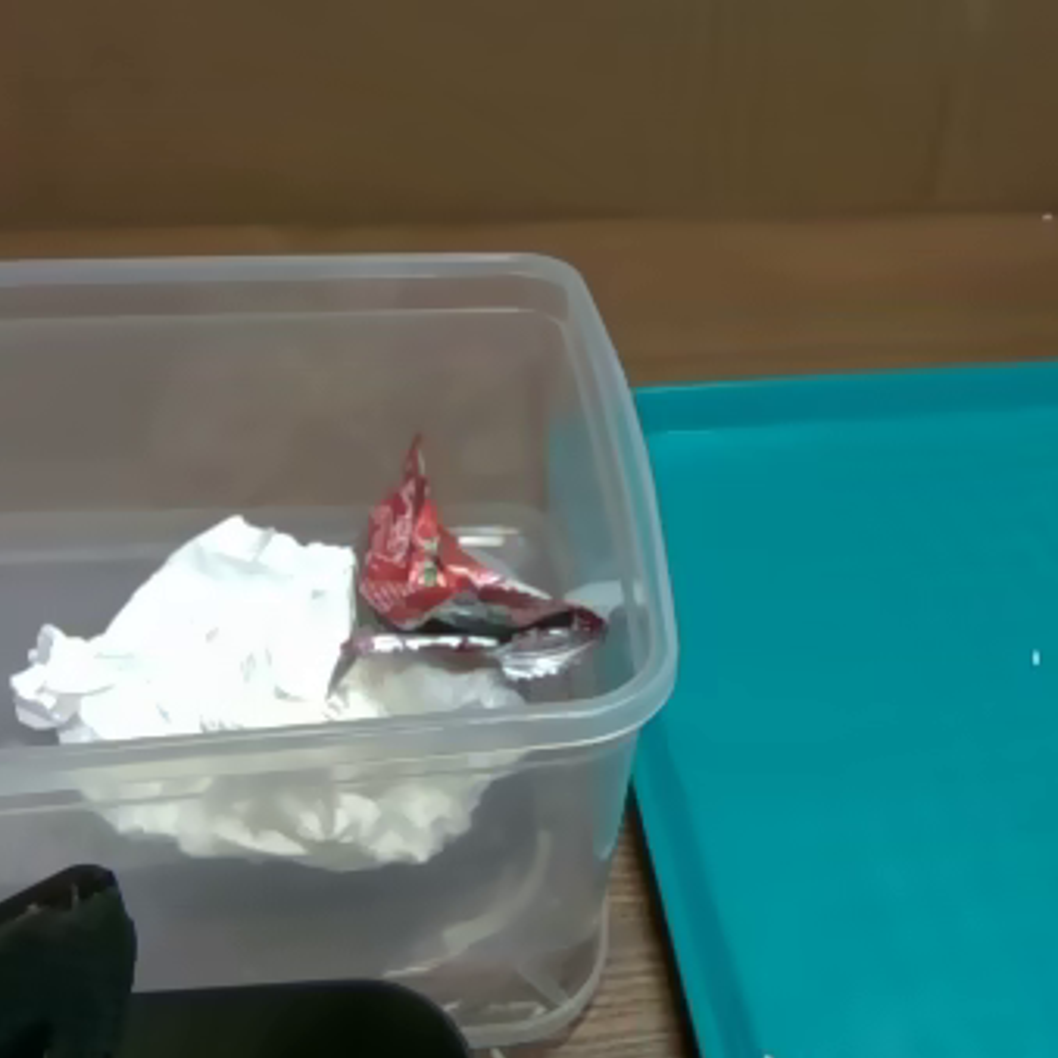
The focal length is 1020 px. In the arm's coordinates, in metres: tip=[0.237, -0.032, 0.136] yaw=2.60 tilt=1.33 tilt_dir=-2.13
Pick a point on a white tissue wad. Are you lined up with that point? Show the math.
White tissue wad: pixel (213, 653)
Where the gripper would land if it went straight down: below the picture
Error right in the picture ≈ -0.098 m
Error up in the picture ≈ 0.135 m
Picture right, in the arm's axes = (cos(yaw), sin(yaw)) = (cos(2.60), sin(2.60)) = (-0.857, 0.516)
Picture up, in the arm's axes = (-sin(yaw), cos(yaw)) = (-0.516, -0.857)
Move = error right * picture right + error up * picture up = -0.098 * (-0.857, 0.516) + 0.135 * (-0.516, -0.857) = (0.014, -0.166) m
Goal = tip + move = (0.237, -0.032) + (0.014, -0.166) = (0.251, -0.198) m
Length of the move = sqrt(0.014^2 + (-0.166)^2) = 0.167 m
Lined up (within 0.02 m)? 0.167 >= 0.02, so no
